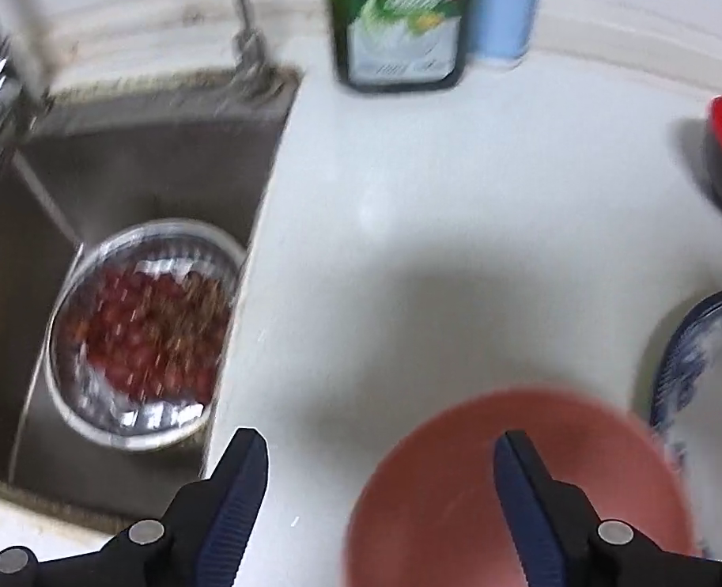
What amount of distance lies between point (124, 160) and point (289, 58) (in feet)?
0.627

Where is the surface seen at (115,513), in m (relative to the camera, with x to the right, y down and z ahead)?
(-0.240, 0.208, 0.393)

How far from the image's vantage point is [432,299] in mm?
272

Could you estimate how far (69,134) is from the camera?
404 mm

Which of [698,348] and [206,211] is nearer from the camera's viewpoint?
[698,348]

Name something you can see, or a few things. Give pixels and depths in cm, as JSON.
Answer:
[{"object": "pink bowl", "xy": [466, 538], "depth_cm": 17.0}]

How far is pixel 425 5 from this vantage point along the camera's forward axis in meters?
0.294

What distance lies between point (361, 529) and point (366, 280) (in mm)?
152

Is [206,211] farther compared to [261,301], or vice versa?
[206,211]

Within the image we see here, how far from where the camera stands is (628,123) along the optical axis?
1.166 ft

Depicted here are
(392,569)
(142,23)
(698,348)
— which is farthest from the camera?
(142,23)

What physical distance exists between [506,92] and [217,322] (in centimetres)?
32.8

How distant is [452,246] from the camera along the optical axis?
290 millimetres

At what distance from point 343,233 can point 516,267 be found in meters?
0.107

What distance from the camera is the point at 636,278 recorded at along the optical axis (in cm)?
27.5

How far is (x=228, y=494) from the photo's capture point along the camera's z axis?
89 millimetres

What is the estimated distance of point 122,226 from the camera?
0.526 m

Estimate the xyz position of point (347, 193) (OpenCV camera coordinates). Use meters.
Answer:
(-0.009, -0.066, 0.315)
